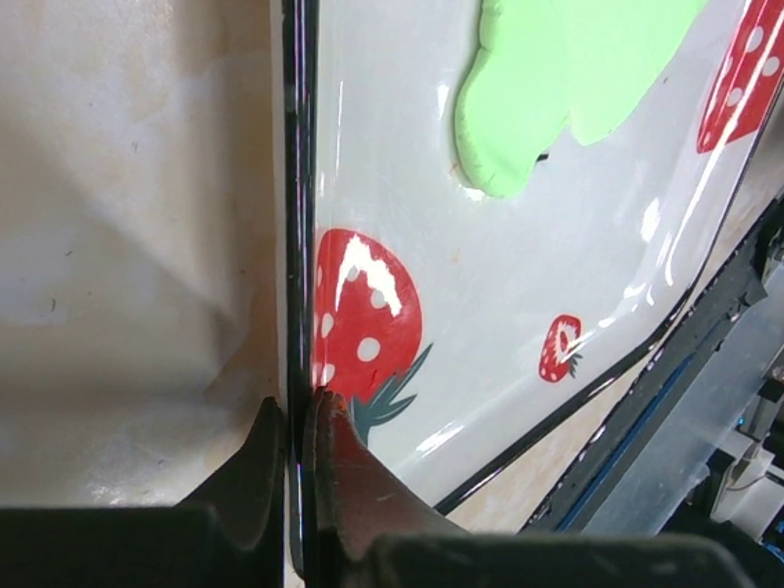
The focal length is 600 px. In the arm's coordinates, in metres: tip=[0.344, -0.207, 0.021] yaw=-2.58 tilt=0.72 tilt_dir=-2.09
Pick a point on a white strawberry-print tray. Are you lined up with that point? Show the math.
White strawberry-print tray: pixel (492, 300)
Where the gripper would land if lowered vertically: (284, 392)
Error right in the image ≈ 0.087 m
Error up in the image ≈ -0.002 m
Image right, in the arm's axes = (cos(yaw), sin(yaw)) = (cos(-2.58), sin(-2.58)) = (-0.846, -0.533)
Image up, in the arm's axes = (-sin(yaw), cos(yaw)) = (0.533, -0.846)
Move = error right * image right + error up * image up = 0.087 * (-0.846, -0.533) + (-0.002) * (0.533, -0.846) = (-0.075, -0.045) m
New position = tip + move = (0.344, -0.207) + (-0.075, -0.045) = (0.269, -0.252) m
Length of the move = sqrt((-0.075)^2 + (-0.045)^2) = 0.087 m
Lined up (within 0.02 m)? 0.087 >= 0.02, so no
